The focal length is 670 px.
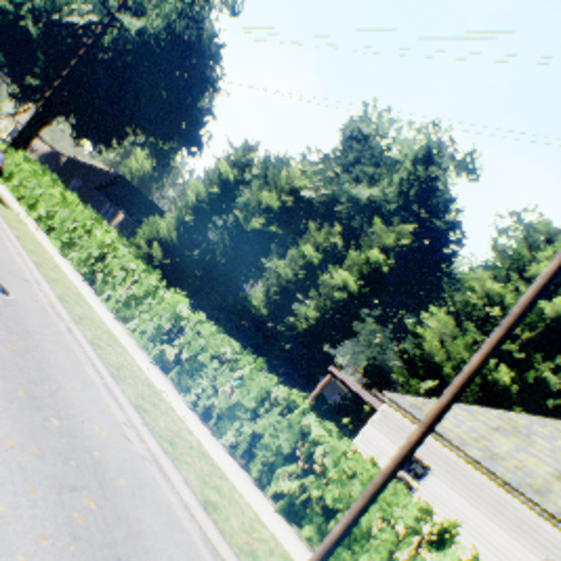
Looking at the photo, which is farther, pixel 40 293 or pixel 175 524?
pixel 40 293

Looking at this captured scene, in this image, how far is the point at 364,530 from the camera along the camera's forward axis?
10.3 meters

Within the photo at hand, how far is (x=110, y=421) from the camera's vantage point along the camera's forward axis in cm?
930

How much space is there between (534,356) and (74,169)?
170ft

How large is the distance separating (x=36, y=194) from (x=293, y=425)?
22.2 m

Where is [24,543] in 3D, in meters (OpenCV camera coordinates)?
(-1.87, 1.91, 4.63)

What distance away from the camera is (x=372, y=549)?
10096mm

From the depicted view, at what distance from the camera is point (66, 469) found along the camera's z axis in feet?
21.2

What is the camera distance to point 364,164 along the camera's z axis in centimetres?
6577

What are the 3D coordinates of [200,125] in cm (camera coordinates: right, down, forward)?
(-808, -1502, 6560)

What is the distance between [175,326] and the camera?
1845 cm

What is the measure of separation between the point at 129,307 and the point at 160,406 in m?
7.09

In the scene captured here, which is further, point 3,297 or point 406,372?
point 406,372

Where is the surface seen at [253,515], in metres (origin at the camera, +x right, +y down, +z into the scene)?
(-0.45, 3.56, 10.02)

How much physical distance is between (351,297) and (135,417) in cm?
4356

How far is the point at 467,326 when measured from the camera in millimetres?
51407

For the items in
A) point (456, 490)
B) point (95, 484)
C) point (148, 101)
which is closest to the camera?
point (95, 484)

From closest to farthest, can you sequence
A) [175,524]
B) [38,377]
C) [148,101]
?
1. [175,524]
2. [38,377]
3. [148,101]

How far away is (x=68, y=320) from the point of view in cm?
1340

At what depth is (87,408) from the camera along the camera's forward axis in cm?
898

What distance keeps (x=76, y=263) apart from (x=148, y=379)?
10496 millimetres

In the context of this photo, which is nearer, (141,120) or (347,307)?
(347,307)

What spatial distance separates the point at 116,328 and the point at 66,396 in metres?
8.63
